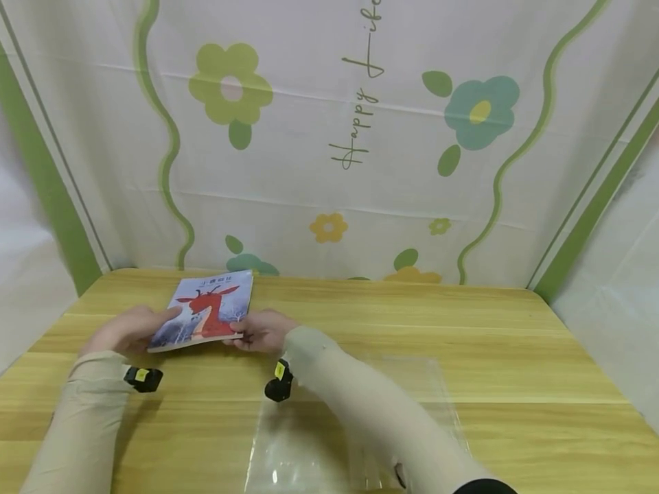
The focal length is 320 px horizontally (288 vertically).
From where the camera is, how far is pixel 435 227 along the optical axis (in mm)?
676

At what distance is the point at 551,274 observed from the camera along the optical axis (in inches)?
28.71

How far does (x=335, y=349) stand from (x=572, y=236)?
2.012 ft

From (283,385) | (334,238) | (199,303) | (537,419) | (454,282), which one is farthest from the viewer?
(454,282)

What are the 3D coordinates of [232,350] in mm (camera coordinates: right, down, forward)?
(-162, 193, 546)

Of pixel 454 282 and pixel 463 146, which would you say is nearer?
pixel 463 146

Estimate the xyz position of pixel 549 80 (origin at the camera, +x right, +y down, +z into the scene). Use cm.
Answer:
(36.4, -30.6, 50.6)

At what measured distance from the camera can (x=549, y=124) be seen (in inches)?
21.40

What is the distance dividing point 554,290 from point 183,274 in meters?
0.86

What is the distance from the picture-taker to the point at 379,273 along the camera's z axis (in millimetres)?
748

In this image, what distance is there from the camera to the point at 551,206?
64.1 centimetres

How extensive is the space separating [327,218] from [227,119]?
26.5 centimetres

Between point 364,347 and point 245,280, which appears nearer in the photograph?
point 364,347

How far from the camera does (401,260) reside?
0.73 metres

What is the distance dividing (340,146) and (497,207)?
35.6 centimetres

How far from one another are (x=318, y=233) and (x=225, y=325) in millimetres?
268

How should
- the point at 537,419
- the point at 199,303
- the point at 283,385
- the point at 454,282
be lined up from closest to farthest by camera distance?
the point at 283,385, the point at 537,419, the point at 199,303, the point at 454,282

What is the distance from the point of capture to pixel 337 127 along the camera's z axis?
21.60 inches

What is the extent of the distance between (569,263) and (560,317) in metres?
0.14

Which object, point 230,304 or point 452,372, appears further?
point 230,304

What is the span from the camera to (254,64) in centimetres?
48.8

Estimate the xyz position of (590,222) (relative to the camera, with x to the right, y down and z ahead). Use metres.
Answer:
(0.537, -0.056, 0.624)

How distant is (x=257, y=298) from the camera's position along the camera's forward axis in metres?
0.68
